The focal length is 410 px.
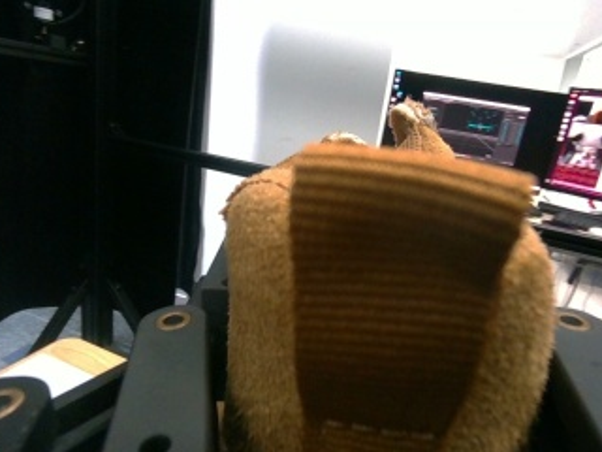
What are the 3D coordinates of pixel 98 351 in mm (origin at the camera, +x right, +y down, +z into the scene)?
(-271, 168, 550)

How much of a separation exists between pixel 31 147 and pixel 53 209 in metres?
0.21

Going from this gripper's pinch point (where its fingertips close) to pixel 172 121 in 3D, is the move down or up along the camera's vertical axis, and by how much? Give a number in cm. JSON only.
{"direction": "up", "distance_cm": 35.5}

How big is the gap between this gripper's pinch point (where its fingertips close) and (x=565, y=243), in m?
0.94

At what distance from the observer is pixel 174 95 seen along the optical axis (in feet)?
4.38

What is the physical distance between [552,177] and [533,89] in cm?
32.0

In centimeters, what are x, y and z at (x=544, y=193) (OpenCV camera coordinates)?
(89.3, -12.0, 147.1)

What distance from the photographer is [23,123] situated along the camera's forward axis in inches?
47.19

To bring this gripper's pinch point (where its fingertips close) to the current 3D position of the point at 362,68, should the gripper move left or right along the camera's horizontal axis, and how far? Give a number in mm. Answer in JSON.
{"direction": "right", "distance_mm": 212}

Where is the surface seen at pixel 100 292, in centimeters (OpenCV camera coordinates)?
(-69.8, 23.3, 143.2)

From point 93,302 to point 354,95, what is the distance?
46.96 inches

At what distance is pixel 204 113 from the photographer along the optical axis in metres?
1.53

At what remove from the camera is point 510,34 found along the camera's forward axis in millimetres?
1465

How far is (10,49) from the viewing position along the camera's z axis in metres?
1.06

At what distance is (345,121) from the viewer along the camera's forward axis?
1.54 metres

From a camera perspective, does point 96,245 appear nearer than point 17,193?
No

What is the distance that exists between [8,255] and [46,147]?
0.35 metres

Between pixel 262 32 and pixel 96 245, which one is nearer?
pixel 96 245

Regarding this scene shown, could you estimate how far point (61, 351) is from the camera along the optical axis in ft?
1.76

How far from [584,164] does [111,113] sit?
1578 mm

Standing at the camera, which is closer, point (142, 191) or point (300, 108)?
point (142, 191)

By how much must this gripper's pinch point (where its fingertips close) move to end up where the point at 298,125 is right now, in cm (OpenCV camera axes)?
(-2.1, -39.8, 147.0)

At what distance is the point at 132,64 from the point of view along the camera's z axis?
4.359ft

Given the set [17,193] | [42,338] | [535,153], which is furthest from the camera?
[535,153]

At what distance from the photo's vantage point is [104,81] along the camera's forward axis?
1.26 m

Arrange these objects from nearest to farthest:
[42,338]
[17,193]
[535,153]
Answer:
1. [17,193]
2. [42,338]
3. [535,153]

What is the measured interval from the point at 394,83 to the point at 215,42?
0.69 m
